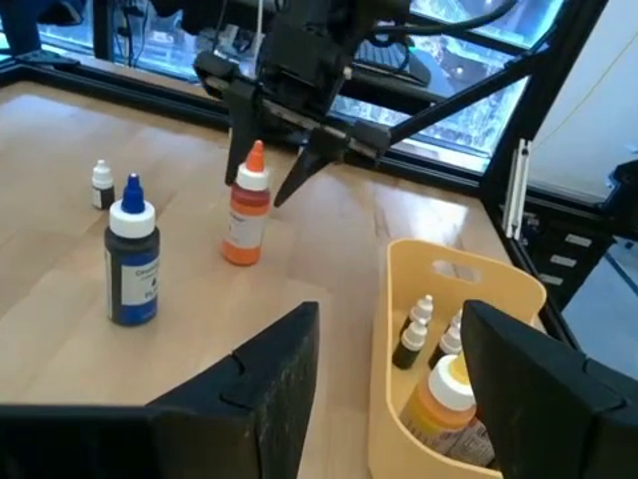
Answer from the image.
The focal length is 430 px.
How far away from the viewer does the surface at (51,101) sit?
0.603 metres
How far away from the viewer does the surface at (416,244) sit?
0.374 metres
How far away from the viewer does the surface at (368,390) sit?
0.340 metres
